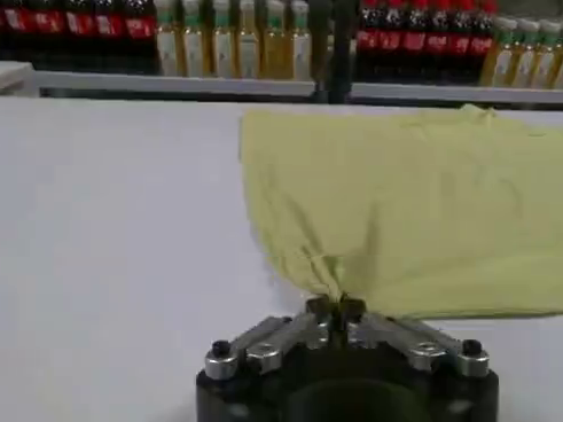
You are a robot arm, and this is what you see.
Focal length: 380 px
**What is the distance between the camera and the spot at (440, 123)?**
Approximately 53.4 centimeters

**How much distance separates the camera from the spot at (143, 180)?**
Approximately 34.7 centimeters

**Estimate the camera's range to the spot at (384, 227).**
Approximately 30.1 centimeters

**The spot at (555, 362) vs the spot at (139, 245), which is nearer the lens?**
The spot at (555, 362)

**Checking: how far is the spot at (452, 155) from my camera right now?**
Approximately 43.4 centimeters

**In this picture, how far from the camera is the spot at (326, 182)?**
Approximately 35.8 centimeters

